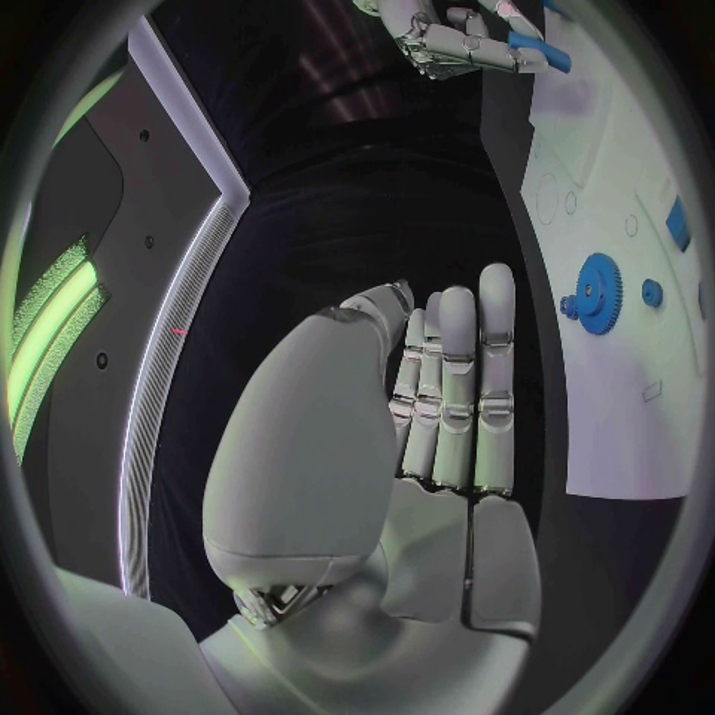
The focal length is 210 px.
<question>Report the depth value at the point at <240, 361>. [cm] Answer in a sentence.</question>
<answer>The range from the camera to the point at <240, 361> is 86 cm.</answer>
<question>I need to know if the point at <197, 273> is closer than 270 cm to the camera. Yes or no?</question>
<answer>yes</answer>
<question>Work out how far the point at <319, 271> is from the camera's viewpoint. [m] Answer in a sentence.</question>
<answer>Relative to the camera, the point at <319, 271> sits at a depth of 0.84 m.</answer>
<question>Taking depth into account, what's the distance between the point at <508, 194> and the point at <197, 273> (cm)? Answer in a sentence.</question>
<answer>The point at <197, 273> lies at a distance from the point at <508, 194> of about 163 cm.</answer>
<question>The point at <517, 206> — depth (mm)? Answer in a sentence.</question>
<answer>The distance from the camera to the point at <517, 206> is 280 mm.</answer>
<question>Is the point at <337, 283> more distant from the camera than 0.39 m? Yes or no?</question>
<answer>yes</answer>
